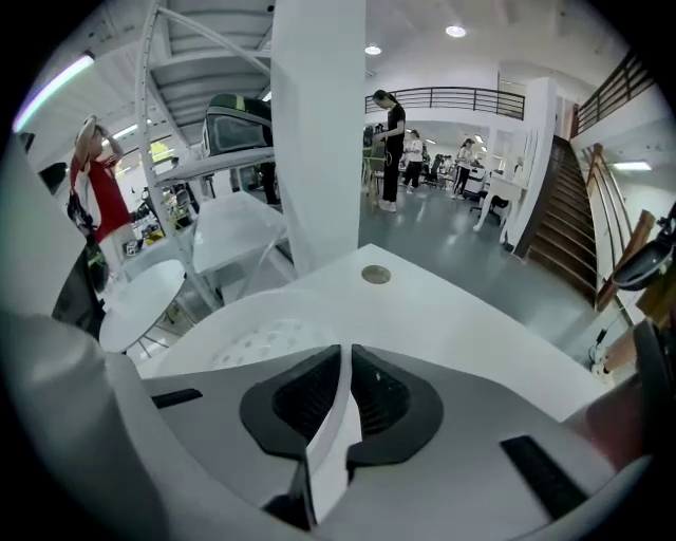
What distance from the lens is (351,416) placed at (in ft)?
0.45

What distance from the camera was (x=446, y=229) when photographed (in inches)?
72.64

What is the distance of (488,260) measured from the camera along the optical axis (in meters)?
1.33

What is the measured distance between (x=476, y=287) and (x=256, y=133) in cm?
167.9

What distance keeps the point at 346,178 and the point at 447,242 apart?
156.7 cm

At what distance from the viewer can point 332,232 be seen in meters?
0.61

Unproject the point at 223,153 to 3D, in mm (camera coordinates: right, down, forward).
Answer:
(-446, -420, 415)

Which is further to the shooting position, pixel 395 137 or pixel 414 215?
pixel 414 215

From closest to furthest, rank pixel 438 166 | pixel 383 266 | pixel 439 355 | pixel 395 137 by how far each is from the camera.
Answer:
1. pixel 439 355
2. pixel 383 266
3. pixel 395 137
4. pixel 438 166

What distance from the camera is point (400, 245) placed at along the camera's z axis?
156.6 centimetres

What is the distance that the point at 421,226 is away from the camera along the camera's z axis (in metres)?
1.91

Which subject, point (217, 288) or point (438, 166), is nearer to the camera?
point (217, 288)

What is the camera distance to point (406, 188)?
3.58 meters

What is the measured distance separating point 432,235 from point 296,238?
1677mm

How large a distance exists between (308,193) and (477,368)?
565 millimetres

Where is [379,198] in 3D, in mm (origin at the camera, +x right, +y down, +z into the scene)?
(530, -1130, 2368)

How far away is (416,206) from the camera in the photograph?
253.7 centimetres
